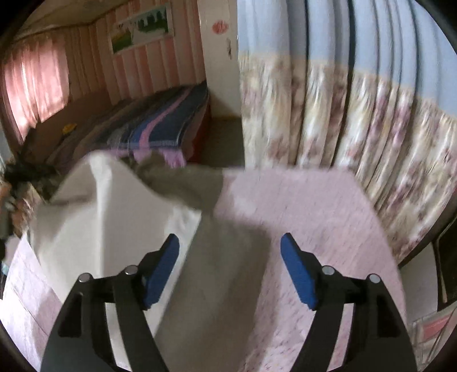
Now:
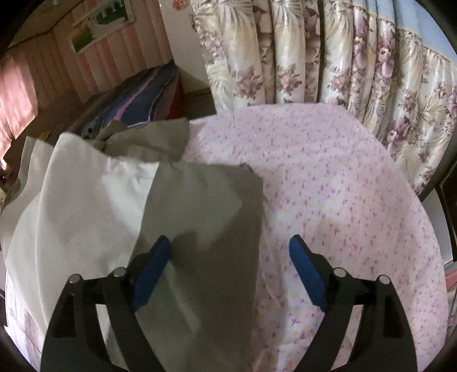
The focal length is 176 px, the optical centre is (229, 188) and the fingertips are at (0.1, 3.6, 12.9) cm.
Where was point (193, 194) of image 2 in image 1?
[225, 244]
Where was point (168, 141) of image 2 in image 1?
[205, 189]
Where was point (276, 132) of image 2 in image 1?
[291, 196]
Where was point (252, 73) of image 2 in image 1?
[281, 139]
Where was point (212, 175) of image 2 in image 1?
[239, 230]
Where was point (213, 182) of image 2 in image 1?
[240, 237]
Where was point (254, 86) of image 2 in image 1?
[281, 150]
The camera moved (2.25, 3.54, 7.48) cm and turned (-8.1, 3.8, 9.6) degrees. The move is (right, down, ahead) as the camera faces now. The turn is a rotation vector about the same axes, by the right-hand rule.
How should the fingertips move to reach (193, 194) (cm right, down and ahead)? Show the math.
Same point in image 1: (225, 244)
Lens distortion: small
Without the rotation = (225, 244) rotated by (8.1, -3.8, -9.6) degrees = (221, 219)
Parallax in x = 221 - 193 = 28 px
Pixels from centre = 221 - 229 = -8 px
Depth = (focal length × move right - pixels from centre × move ahead) / parallax = (176 × 2.25 - (-8) × 7.48) / 28 = (396 - (-59.84)) / 28 = 455.84 / 28 = 16.3 cm
Right of the camera = (x - centre x) × depth / focal length = (193 - 229) × 16.3 / 176 = -3.3 cm
Down from the camera = (y - centre y) × depth / focal length = (194 - 188) × 16.3 / 176 = 0.6 cm
Offset = (right, down, depth) - fingertips = (-3.3, 0.6, 16.3) - (0.1, 3.6, 12.9) = (-3.4, -3.0, 3.4) cm
Between the fingers? no
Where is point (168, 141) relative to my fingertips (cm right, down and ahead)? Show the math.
Same point in image 1: (205, 189)
Lens distortion: too large to triangulate
Estimated depth ≈ 22.7 cm
Right of the camera ≈ -8.4 cm
Down from the camera ≈ -6.4 cm
Offset = (right, down, depth) - fingertips = (-8.4, -6.4, 22.7) - (0.1, 3.6, 12.9) = (-8.5, -10.0, 9.8) cm
Between the fingers? no
